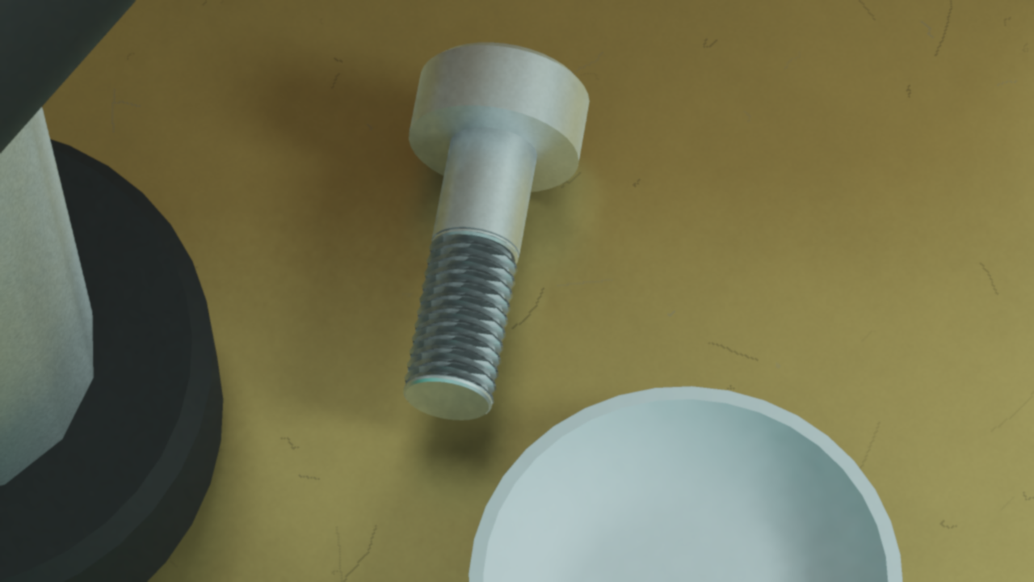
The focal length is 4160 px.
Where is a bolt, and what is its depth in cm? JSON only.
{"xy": [490, 173], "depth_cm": 90.2}
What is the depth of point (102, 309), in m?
0.88
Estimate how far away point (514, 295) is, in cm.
92.1
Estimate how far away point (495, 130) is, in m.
0.91
